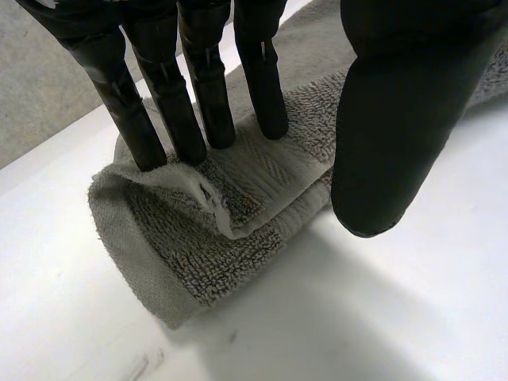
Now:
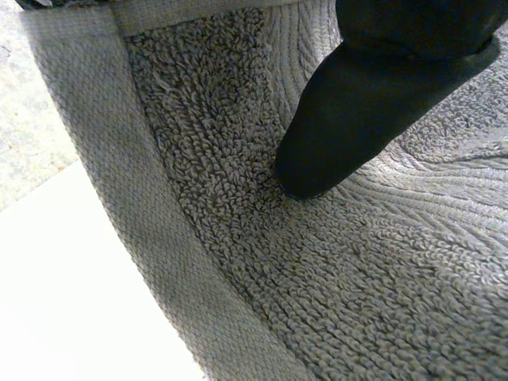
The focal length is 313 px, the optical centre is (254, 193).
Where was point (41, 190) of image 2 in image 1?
[34, 153]
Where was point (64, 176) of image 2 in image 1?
[53, 142]
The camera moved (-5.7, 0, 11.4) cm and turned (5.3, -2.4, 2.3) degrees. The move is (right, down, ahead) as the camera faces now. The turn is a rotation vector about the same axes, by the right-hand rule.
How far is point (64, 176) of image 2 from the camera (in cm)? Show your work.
Same point in image 1: (53, 142)
Lens distortion: small
Corrected for the turn = (53, 142) rotated by (-5.3, 2.4, -2.3) degrees = (72, 180)
Disparity in x = 72 - 64 = 8 px, too small to triangulate
Depth by eye ≈ 45.1 cm
